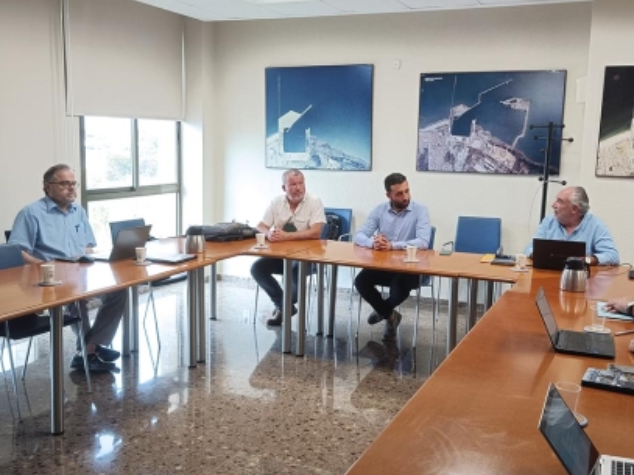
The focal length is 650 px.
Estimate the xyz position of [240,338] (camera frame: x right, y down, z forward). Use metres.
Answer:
(-0.59, 0.78, 5.05)

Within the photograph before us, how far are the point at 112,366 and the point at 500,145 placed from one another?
3.71 meters

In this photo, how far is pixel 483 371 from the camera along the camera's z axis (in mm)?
2277

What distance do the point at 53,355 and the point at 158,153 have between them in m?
3.79

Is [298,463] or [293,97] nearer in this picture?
[298,463]

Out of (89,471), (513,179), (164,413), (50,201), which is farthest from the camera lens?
(513,179)

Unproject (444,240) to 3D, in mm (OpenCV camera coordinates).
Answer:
(1221, 30, 6156)

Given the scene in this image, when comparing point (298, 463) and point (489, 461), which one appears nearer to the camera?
point (489, 461)

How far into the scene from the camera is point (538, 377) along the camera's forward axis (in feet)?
7.27

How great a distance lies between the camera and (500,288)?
5.16m

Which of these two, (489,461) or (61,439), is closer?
(489,461)

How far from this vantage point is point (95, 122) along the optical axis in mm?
6003

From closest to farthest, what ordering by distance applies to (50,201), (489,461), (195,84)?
1. (489,461)
2. (50,201)
3. (195,84)

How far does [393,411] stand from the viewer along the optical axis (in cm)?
368

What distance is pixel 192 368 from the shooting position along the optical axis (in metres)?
4.35

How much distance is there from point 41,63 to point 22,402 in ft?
9.21

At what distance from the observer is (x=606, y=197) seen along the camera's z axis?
17.0 ft

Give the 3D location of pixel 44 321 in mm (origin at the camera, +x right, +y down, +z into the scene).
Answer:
(-1584, 489, 3854)

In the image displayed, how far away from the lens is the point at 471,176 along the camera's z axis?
5.95 metres

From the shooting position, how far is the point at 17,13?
5.05m

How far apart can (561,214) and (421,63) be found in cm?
237

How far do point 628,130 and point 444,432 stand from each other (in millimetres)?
4136

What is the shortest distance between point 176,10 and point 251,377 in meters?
3.53
